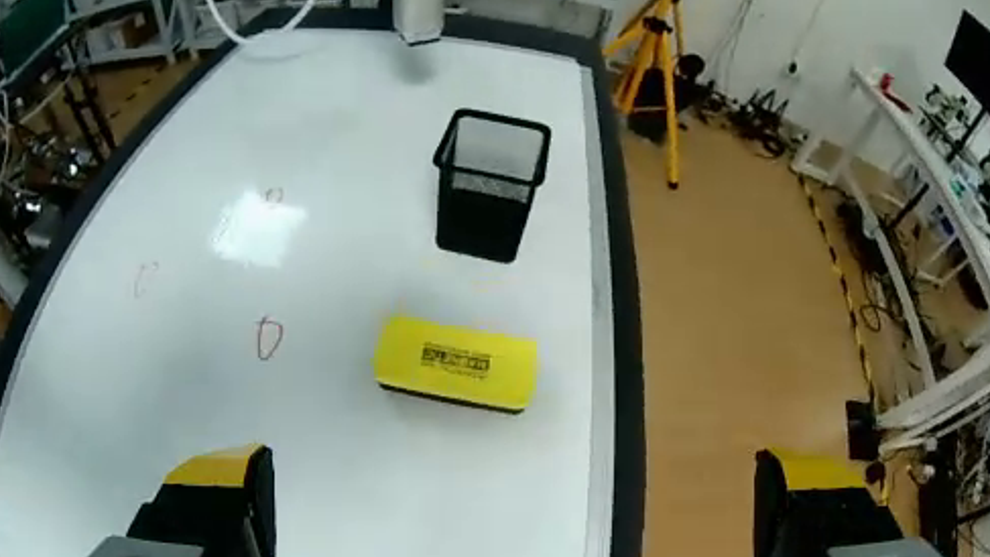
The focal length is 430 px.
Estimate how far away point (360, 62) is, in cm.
53.2
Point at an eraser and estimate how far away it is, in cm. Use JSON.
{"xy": [450, 364], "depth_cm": 27.9}
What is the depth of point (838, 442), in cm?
113.1
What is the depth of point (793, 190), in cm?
194.4
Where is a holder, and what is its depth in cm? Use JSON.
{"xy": [490, 183], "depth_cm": 29.6}
